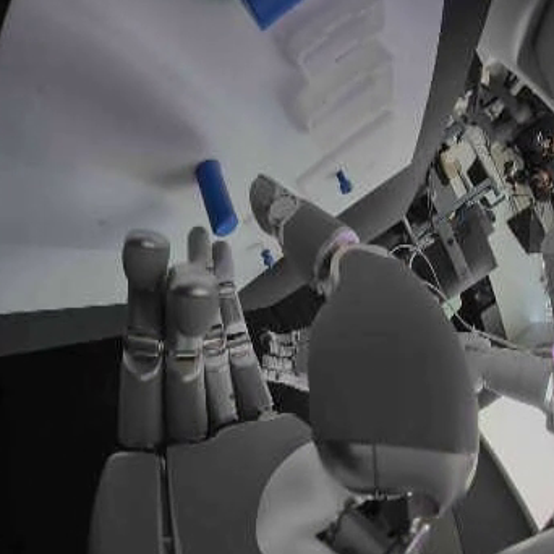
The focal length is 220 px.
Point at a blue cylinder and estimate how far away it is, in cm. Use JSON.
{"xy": [222, 217], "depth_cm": 12.3}
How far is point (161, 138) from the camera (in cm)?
10.2
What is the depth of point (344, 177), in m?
0.210
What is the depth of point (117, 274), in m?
0.176
